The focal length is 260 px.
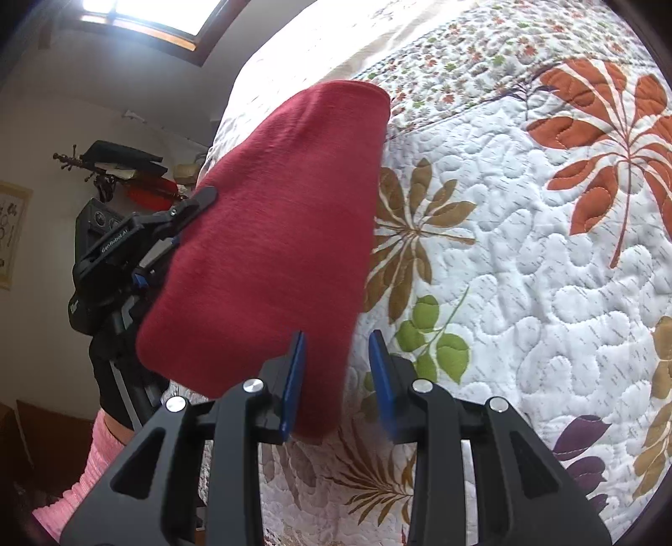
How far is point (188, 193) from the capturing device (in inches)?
78.25

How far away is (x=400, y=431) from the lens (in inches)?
2.56

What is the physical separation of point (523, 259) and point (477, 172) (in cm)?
7.6

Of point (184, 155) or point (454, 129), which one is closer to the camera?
point (454, 129)

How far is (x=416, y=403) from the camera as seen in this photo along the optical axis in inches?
2.86

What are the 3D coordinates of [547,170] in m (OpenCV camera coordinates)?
(0.133, -0.067, 0.114)

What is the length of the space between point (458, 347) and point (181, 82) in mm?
2578

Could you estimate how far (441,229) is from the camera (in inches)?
6.86

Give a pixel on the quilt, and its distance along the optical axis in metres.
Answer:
[525,273], 0.121 metres

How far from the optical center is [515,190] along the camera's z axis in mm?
133

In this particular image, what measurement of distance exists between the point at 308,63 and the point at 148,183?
1.931m

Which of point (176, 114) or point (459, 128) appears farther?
point (176, 114)

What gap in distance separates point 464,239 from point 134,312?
263 mm

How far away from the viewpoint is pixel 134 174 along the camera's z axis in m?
1.429

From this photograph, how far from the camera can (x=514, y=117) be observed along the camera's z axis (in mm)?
133

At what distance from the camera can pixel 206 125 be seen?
80.73 inches

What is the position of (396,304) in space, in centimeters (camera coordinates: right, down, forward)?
(4.2, 2.0, 18.2)
